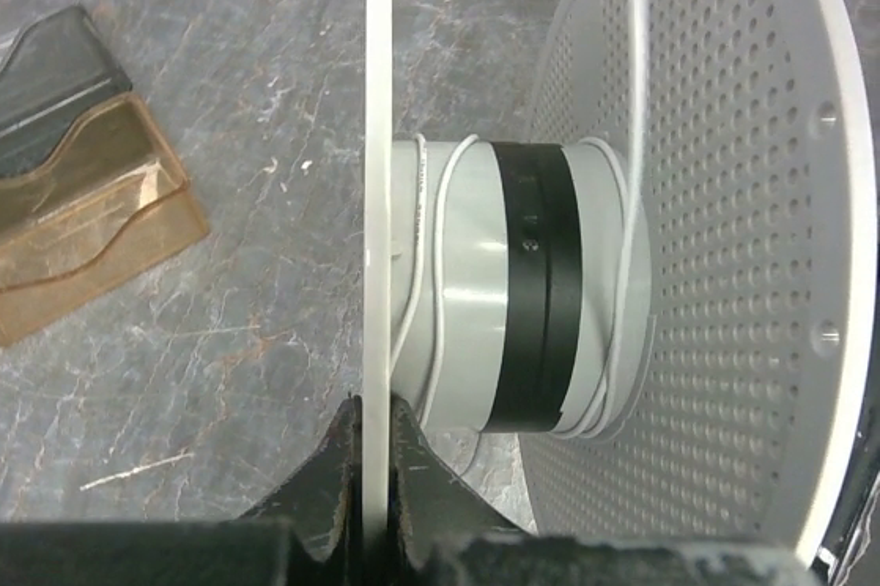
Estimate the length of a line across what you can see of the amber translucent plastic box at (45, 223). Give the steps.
Actual size ≈ 8.7 cm
Opposite edges: (22, 176), (84, 302)
Size in pixels = √((84 − 22)² + (302 − 176)²) = 140 px
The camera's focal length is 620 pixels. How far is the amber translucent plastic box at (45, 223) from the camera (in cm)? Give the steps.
Depth = focal length × actual size / size in pixels = 620 × 8.7 / 140 = 38.5 cm
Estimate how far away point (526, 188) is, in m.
0.140
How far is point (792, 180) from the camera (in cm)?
9.2
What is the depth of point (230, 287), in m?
0.408
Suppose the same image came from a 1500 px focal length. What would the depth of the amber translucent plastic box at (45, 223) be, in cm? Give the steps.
Depth = focal length × actual size / size in pixels = 1500 × 8.7 / 140 = 93.2 cm
